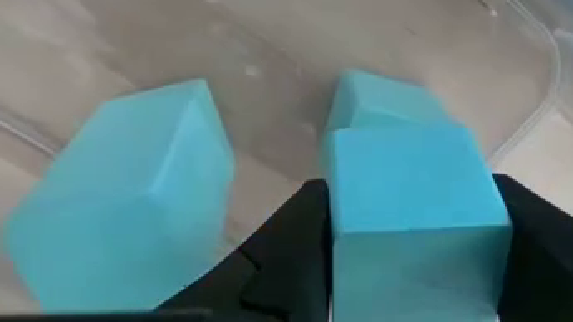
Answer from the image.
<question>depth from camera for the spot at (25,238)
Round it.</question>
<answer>It's about 0.10 meters away.</answer>
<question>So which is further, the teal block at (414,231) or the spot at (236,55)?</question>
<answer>That's the spot at (236,55).</answer>
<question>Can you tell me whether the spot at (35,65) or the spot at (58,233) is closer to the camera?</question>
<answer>The spot at (58,233) is closer to the camera.</answer>
